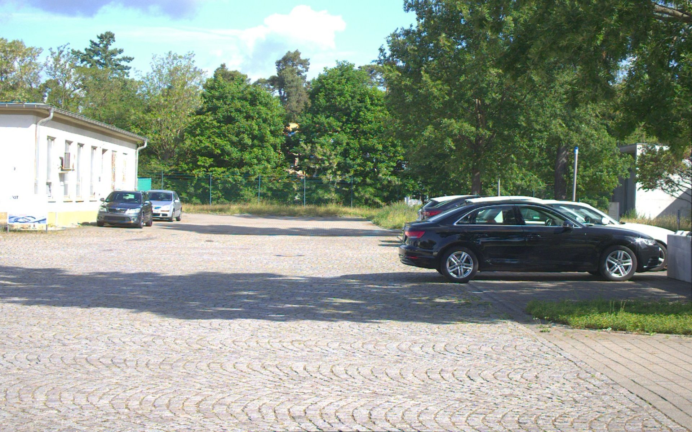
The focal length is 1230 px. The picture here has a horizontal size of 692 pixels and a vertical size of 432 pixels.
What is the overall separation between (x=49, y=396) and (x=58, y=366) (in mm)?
1752

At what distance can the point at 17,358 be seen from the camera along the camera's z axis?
36.3ft

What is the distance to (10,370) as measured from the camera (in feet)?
33.8

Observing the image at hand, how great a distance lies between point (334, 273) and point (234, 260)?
4.35 metres

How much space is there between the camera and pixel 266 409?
28.4 ft

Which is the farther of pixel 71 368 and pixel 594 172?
pixel 594 172

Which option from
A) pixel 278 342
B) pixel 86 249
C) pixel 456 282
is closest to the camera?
pixel 278 342

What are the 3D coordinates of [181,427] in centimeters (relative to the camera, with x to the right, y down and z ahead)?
(-105, 139, 800)

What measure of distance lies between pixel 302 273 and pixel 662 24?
38.1 feet

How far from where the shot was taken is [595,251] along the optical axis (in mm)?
21681

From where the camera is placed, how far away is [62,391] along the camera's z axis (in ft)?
30.4

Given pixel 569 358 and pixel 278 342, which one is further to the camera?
pixel 278 342

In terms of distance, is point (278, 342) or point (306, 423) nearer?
point (306, 423)

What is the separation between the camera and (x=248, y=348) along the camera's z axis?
1206 cm

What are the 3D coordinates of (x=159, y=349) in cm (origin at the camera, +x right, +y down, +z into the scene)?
(-178, 132, 1190)

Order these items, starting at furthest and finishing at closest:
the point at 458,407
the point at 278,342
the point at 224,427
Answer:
the point at 278,342, the point at 458,407, the point at 224,427

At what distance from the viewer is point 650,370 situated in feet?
35.5

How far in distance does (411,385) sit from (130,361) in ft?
8.62

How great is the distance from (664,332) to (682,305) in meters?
2.74

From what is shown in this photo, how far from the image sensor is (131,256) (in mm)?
29263

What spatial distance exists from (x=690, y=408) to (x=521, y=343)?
4.00 meters

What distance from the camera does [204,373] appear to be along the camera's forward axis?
402 inches

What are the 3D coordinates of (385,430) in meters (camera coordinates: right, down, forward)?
(0.27, 1.40, 7.95)
